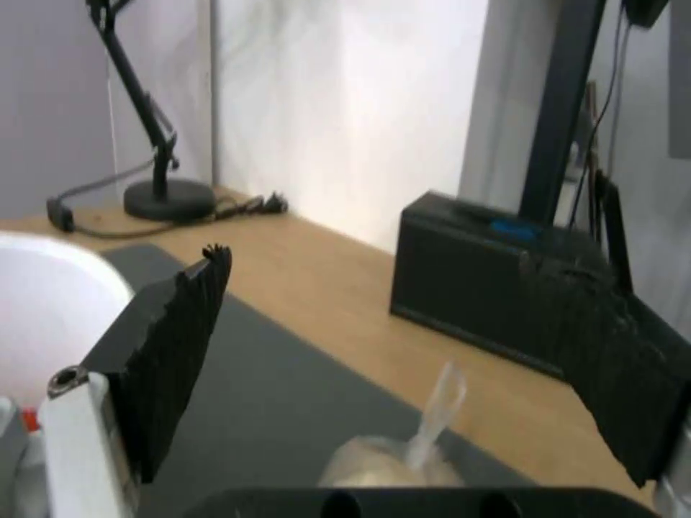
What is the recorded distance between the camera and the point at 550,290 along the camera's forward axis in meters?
0.109

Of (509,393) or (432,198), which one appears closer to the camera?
(509,393)

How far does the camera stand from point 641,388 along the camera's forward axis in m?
0.080

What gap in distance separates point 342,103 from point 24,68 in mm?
724

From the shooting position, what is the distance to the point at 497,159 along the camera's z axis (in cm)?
65.3

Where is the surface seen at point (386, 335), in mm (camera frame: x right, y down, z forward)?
(43, 63, 382)

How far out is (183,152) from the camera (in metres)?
0.799

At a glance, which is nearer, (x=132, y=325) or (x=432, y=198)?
(x=132, y=325)

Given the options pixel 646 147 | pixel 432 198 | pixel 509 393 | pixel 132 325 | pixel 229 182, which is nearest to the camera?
pixel 132 325

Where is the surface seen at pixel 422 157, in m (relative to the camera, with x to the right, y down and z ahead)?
(0.117, -0.116, 0.538)

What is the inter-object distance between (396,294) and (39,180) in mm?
888

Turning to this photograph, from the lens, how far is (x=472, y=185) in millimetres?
566

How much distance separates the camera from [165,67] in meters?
0.775

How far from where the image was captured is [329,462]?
0.239m

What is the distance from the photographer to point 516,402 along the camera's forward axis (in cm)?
31.8

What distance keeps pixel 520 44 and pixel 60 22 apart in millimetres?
991

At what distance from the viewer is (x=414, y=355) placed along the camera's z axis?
1.174 ft

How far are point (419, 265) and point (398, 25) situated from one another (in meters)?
0.298

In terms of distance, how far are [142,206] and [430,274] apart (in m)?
0.474

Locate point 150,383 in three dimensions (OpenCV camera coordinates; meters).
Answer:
(-0.044, 0.021, 0.079)

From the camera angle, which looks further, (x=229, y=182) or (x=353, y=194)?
(x=229, y=182)

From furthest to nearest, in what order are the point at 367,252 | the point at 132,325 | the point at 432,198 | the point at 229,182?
the point at 229,182, the point at 367,252, the point at 432,198, the point at 132,325

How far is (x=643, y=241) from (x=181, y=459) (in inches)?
108.21
